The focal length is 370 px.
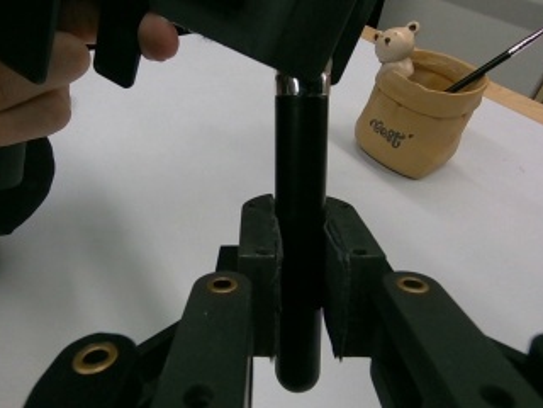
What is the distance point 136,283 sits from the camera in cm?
22.0

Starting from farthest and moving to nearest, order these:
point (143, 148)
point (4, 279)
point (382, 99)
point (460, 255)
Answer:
point (143, 148) > point (382, 99) > point (460, 255) > point (4, 279)

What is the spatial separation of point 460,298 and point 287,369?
17.8 centimetres

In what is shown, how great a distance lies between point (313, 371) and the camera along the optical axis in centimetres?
8.8

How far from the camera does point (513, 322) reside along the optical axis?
0.216 meters

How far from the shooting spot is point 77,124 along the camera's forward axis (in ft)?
1.101

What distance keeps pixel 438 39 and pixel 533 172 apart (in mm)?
1294

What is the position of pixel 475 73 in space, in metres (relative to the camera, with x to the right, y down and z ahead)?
(0.151, -0.096, 0.275)

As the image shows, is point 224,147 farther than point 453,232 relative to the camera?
Yes

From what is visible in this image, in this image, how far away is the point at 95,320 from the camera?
0.200m

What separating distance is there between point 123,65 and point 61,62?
0.067 feet

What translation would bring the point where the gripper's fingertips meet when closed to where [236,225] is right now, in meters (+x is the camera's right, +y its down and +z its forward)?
(-0.030, 0.009, 0.147)

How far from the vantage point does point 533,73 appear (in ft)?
4.094

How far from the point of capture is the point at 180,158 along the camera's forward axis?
30.9 centimetres

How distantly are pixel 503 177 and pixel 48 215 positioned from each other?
14.16 inches

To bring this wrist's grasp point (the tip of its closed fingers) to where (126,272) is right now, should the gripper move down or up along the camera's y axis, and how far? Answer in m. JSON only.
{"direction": "down", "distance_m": 0.036}

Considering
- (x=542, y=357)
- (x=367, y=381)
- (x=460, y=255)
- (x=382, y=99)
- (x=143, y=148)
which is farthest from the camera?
(x=143, y=148)

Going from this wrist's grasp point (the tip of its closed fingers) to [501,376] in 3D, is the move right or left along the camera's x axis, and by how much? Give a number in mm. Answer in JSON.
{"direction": "right", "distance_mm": 24}

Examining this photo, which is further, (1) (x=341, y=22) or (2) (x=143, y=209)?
(2) (x=143, y=209)

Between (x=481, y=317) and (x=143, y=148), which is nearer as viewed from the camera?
(x=481, y=317)

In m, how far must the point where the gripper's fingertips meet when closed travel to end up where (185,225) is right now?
0.158

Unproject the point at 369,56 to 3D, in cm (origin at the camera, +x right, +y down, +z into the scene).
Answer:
(12.8, -19.4, 48.7)

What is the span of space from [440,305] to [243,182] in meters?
0.236

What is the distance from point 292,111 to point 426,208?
0.234 metres

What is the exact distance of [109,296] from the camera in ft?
0.695

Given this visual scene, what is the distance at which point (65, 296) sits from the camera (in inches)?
8.26

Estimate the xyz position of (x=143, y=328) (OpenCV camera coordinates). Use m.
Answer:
(-0.070, 0.068, 0.199)
